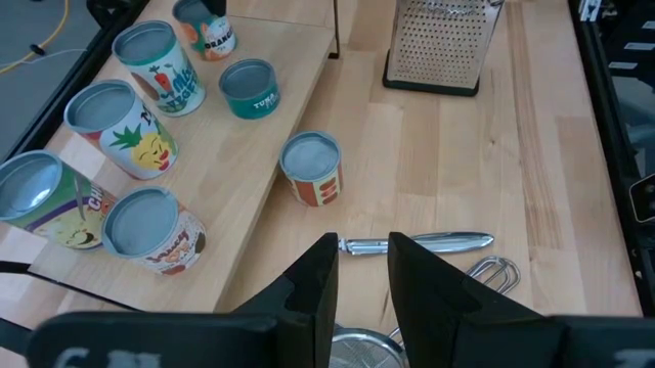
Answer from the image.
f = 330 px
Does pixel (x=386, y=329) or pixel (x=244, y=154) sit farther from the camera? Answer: pixel (x=244, y=154)
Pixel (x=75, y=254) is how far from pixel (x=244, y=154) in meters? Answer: approximately 0.190 m
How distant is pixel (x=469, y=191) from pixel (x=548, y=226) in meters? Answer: approximately 0.085 m
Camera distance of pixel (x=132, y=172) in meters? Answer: approximately 0.336 m
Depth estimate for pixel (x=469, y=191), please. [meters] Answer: approximately 0.371 m
